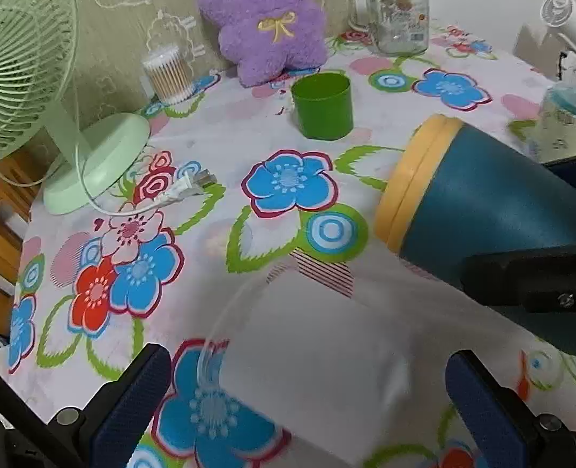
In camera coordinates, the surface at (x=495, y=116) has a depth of 27.0 centimetres.
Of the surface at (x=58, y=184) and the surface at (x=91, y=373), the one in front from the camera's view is the surface at (x=91, y=373).
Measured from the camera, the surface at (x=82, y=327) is 22.6 centimetres away.
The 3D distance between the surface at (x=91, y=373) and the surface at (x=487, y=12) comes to 85.3 centimetres.
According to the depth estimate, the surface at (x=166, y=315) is 21.6 centimetres from the camera.
